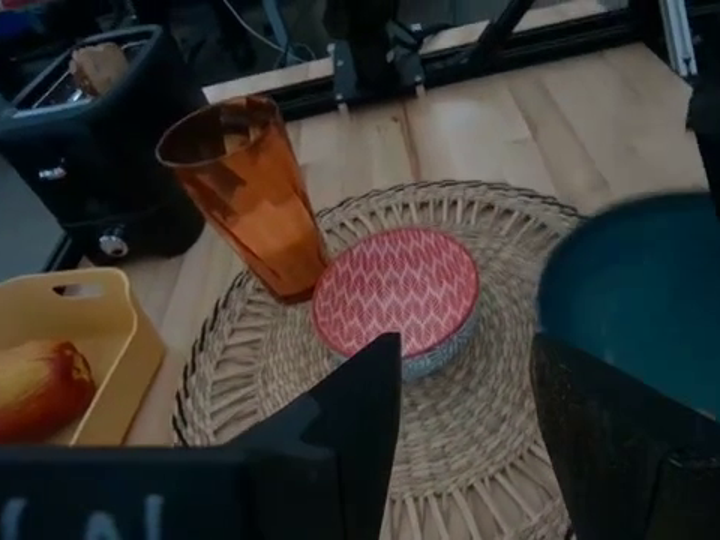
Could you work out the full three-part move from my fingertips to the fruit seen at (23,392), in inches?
left 12.0 inches, down 5.6 inches, forward 7.9 inches
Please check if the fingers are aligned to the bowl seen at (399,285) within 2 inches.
nope
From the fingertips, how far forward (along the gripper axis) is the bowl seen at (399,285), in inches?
9.0 inches
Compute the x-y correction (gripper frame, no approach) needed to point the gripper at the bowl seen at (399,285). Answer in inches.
left 1.3 inches, down 2.8 inches
